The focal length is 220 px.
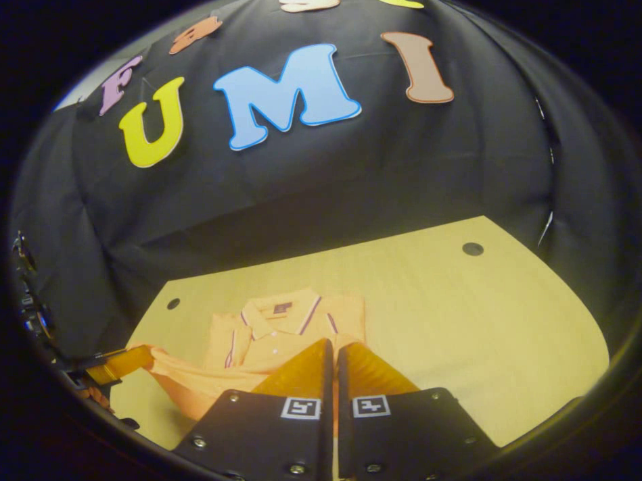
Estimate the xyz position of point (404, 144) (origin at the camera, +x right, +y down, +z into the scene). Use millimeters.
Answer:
(197, -267, 449)

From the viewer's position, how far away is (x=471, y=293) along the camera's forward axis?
12.67 inches

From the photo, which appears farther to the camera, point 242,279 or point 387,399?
point 242,279

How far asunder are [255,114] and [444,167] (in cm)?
50.1

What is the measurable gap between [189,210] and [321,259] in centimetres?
42.2

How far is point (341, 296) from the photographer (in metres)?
0.413

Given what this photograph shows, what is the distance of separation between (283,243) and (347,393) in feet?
1.746

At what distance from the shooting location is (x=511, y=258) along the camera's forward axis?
0.347m

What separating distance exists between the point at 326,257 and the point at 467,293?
35.3 cm

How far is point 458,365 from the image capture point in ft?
0.706

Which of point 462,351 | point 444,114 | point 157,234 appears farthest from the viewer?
point 157,234

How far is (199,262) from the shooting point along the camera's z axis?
633 mm

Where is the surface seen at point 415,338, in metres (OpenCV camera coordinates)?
(0.147, 0.176, 0.288)

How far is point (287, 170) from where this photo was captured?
497mm

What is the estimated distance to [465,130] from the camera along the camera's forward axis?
1.317ft

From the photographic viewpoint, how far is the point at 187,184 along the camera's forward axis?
0.517 m

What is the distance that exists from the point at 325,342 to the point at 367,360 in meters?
0.037

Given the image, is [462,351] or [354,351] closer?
[354,351]

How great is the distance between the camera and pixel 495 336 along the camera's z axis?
0.740 feet

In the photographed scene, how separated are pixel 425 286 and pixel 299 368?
1.167ft

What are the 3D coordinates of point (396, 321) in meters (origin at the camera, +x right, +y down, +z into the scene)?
(0.127, 0.157, 0.329)

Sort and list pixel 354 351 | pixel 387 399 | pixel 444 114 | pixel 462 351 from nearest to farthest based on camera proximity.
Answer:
pixel 387 399
pixel 354 351
pixel 462 351
pixel 444 114
